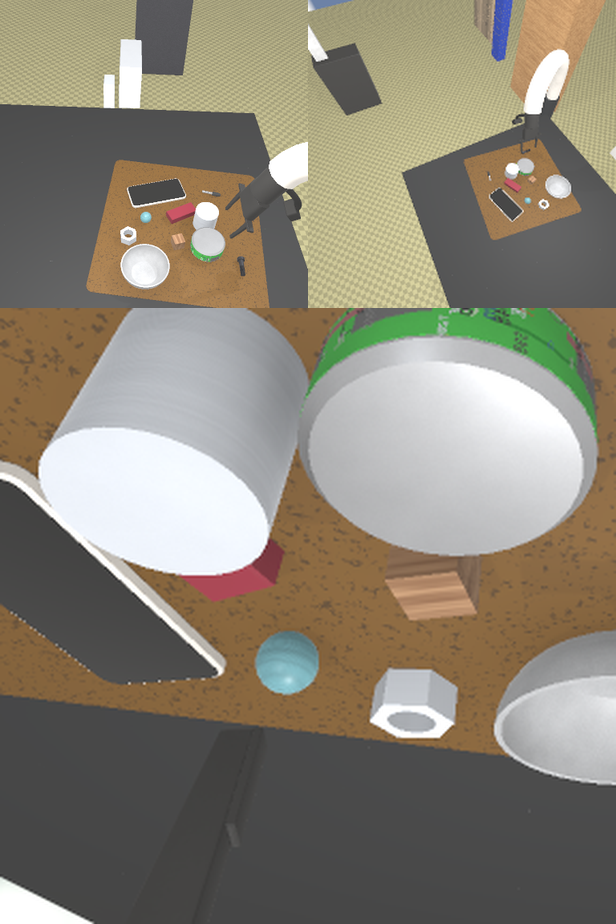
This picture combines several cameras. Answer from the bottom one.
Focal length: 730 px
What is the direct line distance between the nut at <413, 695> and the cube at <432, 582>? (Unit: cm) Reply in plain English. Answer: Straight-line distance, the nut at <413, 695> to the cube at <432, 582>: 11.8 cm.
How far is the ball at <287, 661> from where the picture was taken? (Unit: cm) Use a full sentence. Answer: Looking through the camera, the ball at <287, 661> is about 34.5 cm away.
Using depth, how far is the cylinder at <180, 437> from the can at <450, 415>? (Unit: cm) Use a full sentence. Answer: The 3D distance between the cylinder at <180, 437> and the can at <450, 415> comes to 6.7 cm.
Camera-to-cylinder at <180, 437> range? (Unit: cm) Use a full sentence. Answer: The distance between the lens and the cylinder at <180, 437> is 18.3 cm.
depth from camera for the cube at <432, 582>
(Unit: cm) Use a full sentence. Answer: The depth at the cube at <432, 582> is 26.0 cm.
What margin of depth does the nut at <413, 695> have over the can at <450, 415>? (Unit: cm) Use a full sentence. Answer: The depth gap between the can at <450, 415> and the farther nut at <413, 695> is 18.3 cm.
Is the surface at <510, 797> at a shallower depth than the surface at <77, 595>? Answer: no
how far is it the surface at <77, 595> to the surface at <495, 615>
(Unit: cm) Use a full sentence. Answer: The estimated distance from the surface at <495, 615> to the surface at <77, 595> is 18.7 cm.
